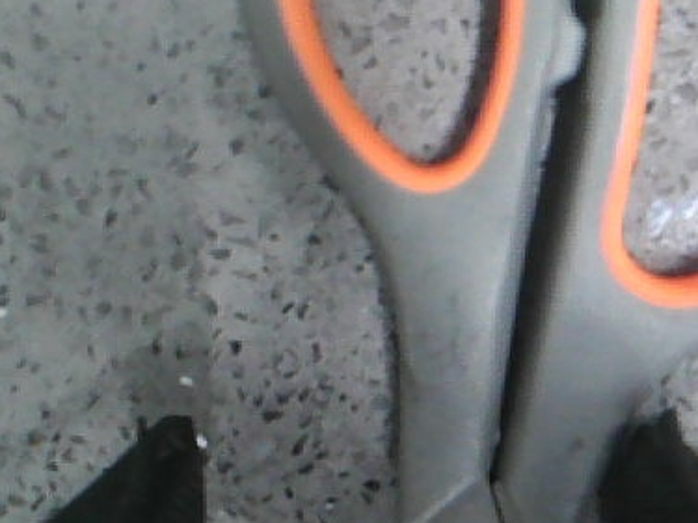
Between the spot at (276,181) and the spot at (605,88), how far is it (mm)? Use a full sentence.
The vector from the spot at (605,88) to the spot at (276,181) has a length of 46 mm.
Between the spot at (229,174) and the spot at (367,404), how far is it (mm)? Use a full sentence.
The vector from the spot at (367,404) to the spot at (229,174) has a length of 38 mm.
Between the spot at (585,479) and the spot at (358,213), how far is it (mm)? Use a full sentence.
The vector from the spot at (358,213) to the spot at (585,479) has a length of 46 mm.
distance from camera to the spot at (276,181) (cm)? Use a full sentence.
The estimated depth of the spot at (276,181) from the camera is 12.7 cm.
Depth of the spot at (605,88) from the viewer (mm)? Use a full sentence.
From the lens, the spot at (605,88) is about 108 mm away.
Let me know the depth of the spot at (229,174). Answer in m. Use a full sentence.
In this image, the depth of the spot at (229,174) is roughly 0.128 m.
